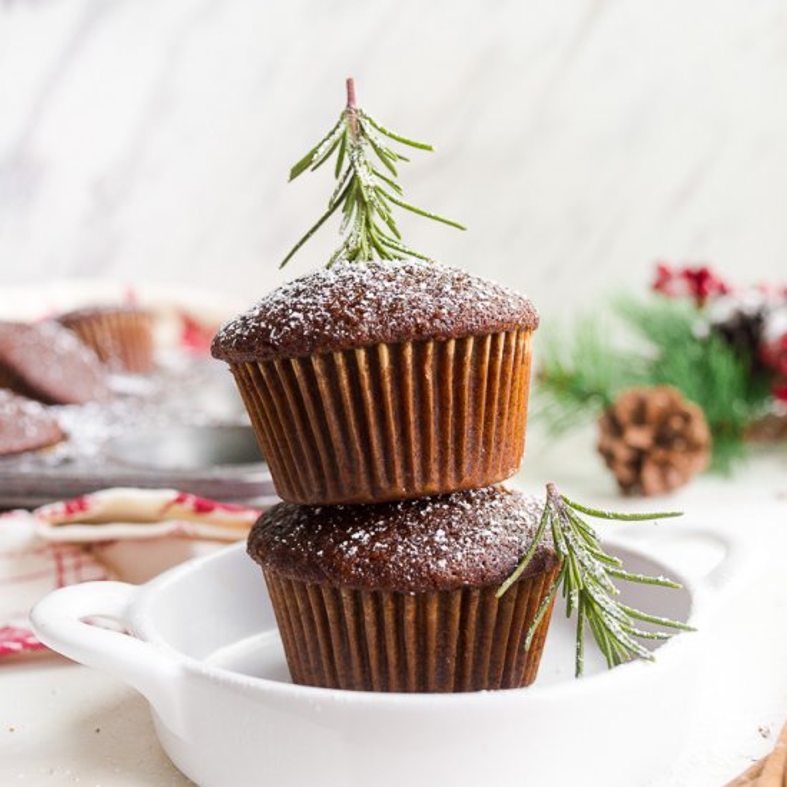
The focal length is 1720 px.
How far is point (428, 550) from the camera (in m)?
0.375
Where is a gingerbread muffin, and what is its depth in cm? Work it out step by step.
Pixel: (384, 381)
Opposite edges: (238, 384), (527, 378)
Apparent size = √((527 − 238)² + (384 − 378)²) = 289 px
Physical size ≈ 6.5 cm
Distance = focal length × physical size ÷ apparent size = 1720 × 6.5 ÷ 289 = 38.7 cm
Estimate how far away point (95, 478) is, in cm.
54.7
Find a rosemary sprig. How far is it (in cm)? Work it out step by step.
Pixel: (594, 583)
Opposite edges: (547, 484), (648, 660)
Apparent size = √((648 − 547)² + (660 − 484)²) = 203 px
Physical size ≈ 4.4 cm
Distance = focal length × physical size ÷ apparent size = 1720 × 4.4 ÷ 203 = 37.3 cm
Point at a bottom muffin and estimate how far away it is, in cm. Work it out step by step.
Pixel: (407, 590)
Opposite edges: (269, 587), (544, 595)
Apparent size = √((544 − 269)² + (595 − 587)²) = 275 px
Physical size ≈ 6.2 cm
Distance = focal length × physical size ÷ apparent size = 1720 × 6.2 ÷ 275 = 38.8 cm
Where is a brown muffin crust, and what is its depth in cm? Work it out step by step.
Pixel: (371, 309)
Opposite edges: (216, 335), (522, 295)
Apparent size = √((522 − 216)² + (335 − 295)²) = 309 px
Physical size ≈ 6.8 cm
Distance = focal length × physical size ÷ apparent size = 1720 × 6.8 ÷ 309 = 37.9 cm
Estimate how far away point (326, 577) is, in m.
0.379
